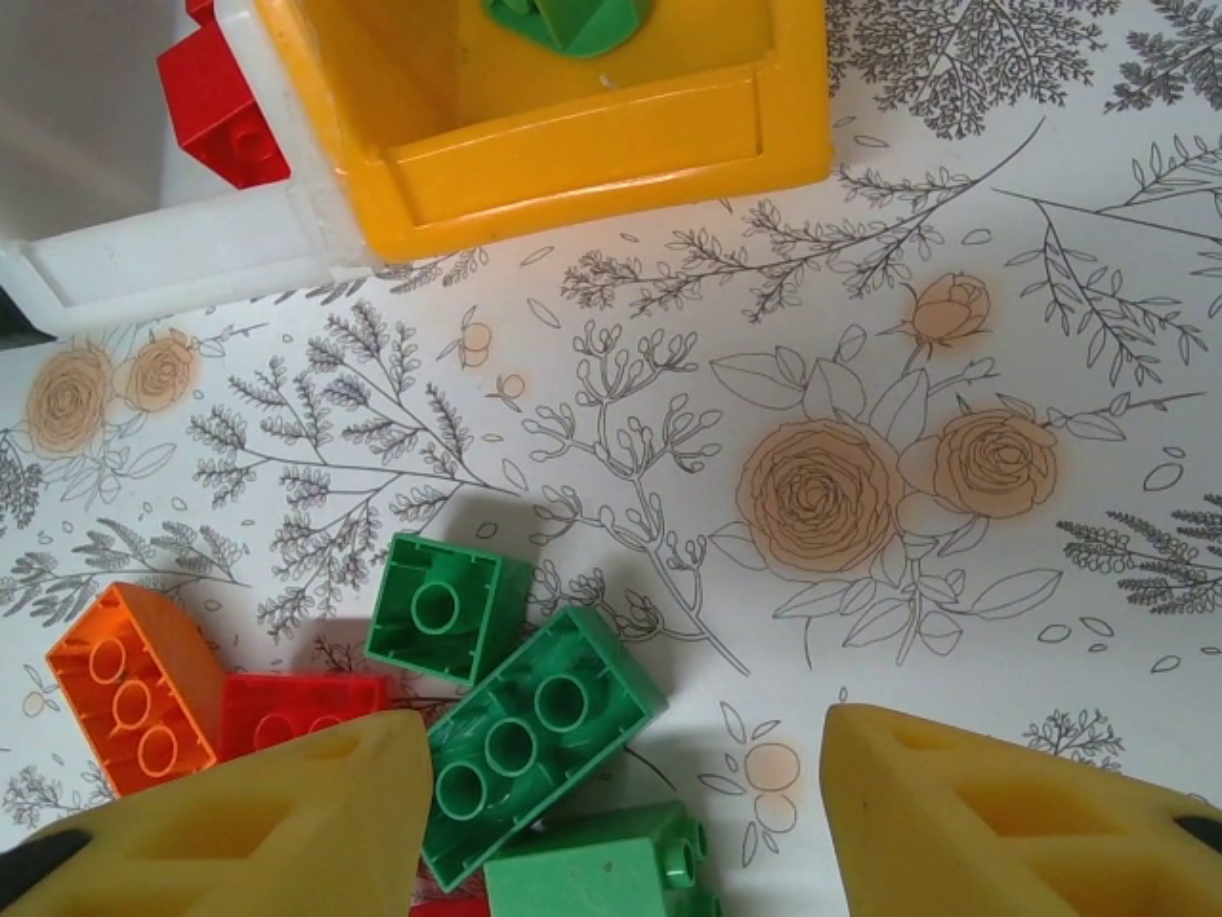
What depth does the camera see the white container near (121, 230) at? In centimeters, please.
21.1 centimeters
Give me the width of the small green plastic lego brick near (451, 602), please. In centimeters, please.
3.6 centimeters
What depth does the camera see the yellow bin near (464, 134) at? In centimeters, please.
18.1 centimeters
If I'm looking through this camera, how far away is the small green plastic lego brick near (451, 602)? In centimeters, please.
19.0 centimeters
